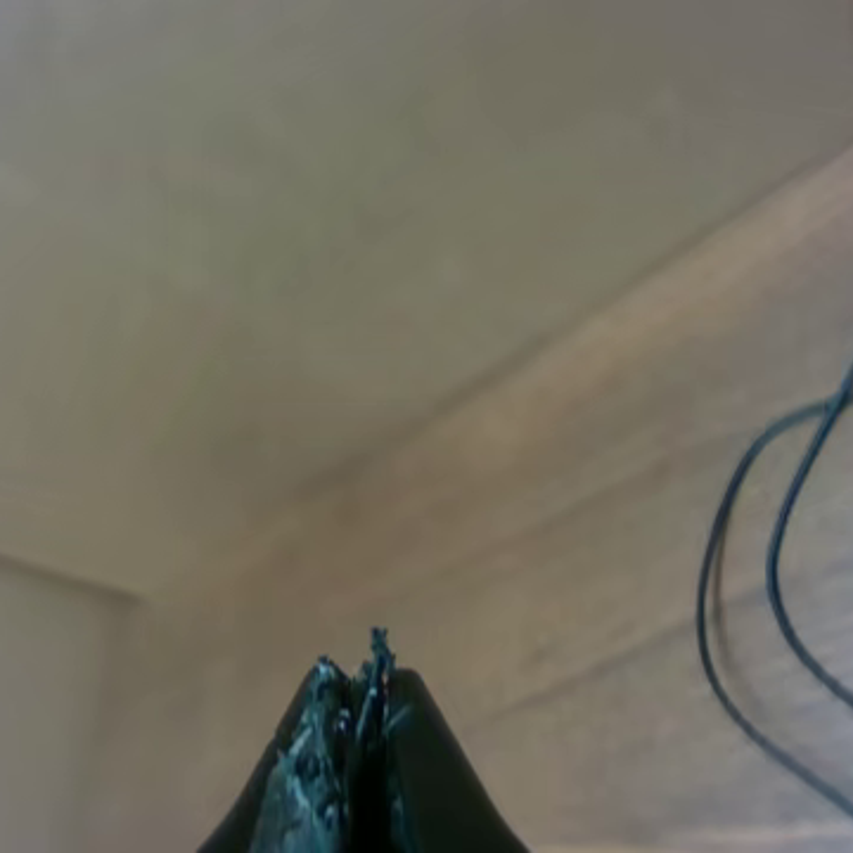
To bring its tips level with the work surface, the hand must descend 0.352 meters.
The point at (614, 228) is 0.054 meters above the work surface.
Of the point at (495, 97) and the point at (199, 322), the point at (495, 97) is lower.
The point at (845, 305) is 0.000 meters above the work surface.
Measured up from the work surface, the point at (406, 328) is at 0.094 meters.
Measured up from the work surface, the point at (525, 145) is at 0.154 meters.
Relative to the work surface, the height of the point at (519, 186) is 0.131 meters.
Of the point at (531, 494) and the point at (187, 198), the point at (187, 198) is higher.
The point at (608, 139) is 0.117 meters above the work surface.
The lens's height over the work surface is 0.413 meters.
